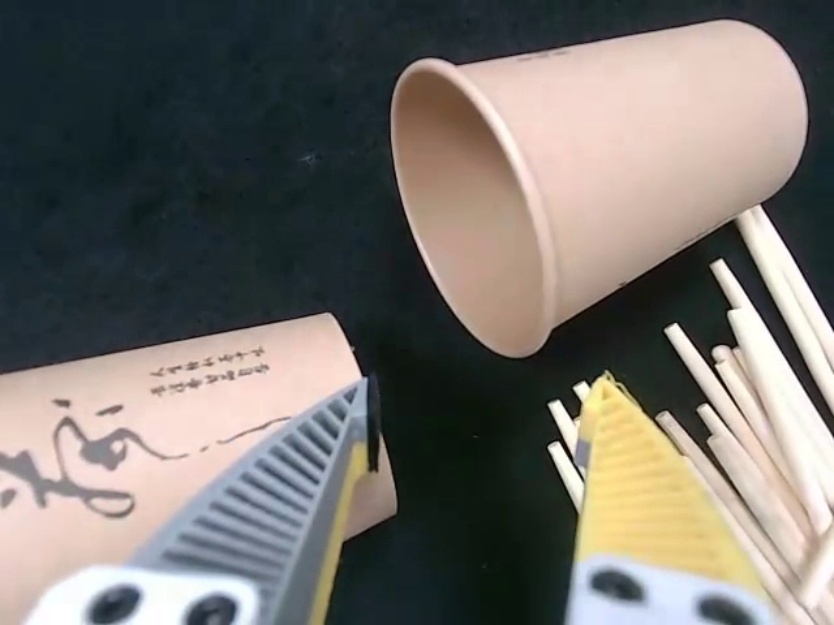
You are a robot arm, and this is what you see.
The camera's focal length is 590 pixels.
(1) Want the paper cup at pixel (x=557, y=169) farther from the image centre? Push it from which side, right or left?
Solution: left
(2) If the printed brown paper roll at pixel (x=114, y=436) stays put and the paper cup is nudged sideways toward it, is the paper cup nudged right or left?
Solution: left
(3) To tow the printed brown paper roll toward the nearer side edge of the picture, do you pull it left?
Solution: yes
